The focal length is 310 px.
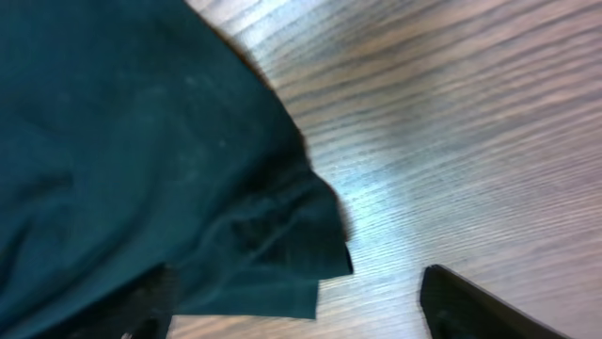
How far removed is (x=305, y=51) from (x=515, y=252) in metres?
0.185

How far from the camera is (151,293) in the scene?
79 mm

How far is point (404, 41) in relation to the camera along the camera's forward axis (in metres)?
0.146

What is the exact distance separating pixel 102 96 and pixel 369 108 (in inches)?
6.19

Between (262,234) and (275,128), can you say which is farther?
(262,234)

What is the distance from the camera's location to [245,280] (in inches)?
8.88

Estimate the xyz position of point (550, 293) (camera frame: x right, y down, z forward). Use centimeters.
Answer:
(17.5, 8.7, 21.0)

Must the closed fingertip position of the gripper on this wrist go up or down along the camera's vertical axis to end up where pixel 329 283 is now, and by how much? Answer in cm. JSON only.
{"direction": "down", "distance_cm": 5.5}

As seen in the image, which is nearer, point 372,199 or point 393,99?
point 393,99

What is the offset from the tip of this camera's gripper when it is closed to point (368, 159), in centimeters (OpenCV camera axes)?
(4.1, -4.0, 8.5)

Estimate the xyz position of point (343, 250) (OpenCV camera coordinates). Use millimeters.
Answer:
(30, 54, 203)

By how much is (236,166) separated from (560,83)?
6.87 inches

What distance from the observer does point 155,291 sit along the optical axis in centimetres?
8.1

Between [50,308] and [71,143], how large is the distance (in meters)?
0.164

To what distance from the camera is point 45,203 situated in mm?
224

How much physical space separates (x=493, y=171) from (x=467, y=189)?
1.7cm

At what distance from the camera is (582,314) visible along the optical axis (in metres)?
0.216

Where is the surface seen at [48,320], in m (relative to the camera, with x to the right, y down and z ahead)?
(-0.220, 0.134, 0.266)

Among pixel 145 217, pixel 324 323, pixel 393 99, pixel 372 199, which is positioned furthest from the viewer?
pixel 324 323

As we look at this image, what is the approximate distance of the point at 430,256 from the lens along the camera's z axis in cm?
20.9

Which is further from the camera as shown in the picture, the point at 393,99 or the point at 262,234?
the point at 262,234

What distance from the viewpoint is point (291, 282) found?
226 mm

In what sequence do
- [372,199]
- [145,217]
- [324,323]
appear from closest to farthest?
1. [372,199]
2. [145,217]
3. [324,323]

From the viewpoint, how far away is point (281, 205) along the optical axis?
19.8 cm

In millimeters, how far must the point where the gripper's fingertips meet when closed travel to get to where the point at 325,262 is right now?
116

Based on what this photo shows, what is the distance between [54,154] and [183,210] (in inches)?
3.80

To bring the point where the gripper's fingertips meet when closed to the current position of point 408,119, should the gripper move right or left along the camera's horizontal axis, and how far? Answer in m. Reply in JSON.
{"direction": "right", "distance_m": 0.060}
